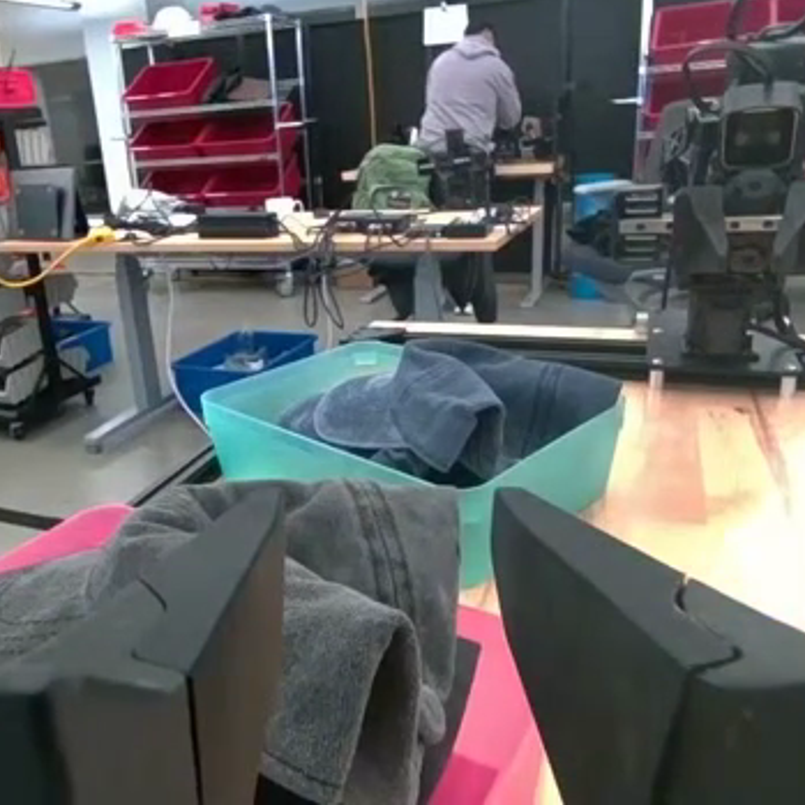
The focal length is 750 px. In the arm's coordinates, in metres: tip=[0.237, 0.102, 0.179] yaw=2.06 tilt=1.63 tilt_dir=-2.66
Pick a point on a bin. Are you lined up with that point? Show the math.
Bin: at (264, 450)
Where the gripper would land if it went straight down: below the picture
Error right in the picture: about -0.061 m
Error up in the picture: about 0.381 m
Picture right, in the arm's axes = (cos(yaw), sin(yaw)) = (cos(2.06), sin(2.06)) = (-0.470, 0.883)
Picture up, in the arm's axes = (-sin(yaw), cos(yaw)) = (-0.883, -0.470)
Move = error right * picture right + error up * picture up = -0.061 * (-0.470, 0.883) + 0.381 * (-0.883, -0.470) = (-0.308, -0.233) m
Goal = tip + move = (0.237, 0.102) + (-0.308, -0.233) = (-0.071, -0.131) m
Distance to move = sqrt((-0.308)^2 + (-0.233)^2) = 0.386 m
Lined up (within 0.02 m)? 0.386 >= 0.02, so no
